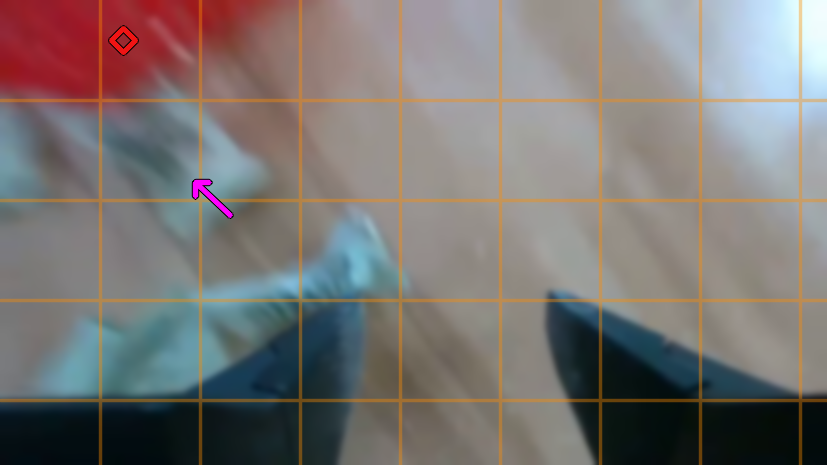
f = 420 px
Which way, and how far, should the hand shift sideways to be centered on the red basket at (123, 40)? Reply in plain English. For the red basket at (123, 40): 108 millimeters left.
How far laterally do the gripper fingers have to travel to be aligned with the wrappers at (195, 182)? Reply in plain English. 82 millimeters left.
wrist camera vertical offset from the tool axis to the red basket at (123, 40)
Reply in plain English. Around 68 millimeters up, I think.
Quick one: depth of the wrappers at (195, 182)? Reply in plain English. Maybe 132 millimeters.
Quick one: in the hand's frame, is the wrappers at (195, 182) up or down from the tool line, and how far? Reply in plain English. Just 25 millimeters up.
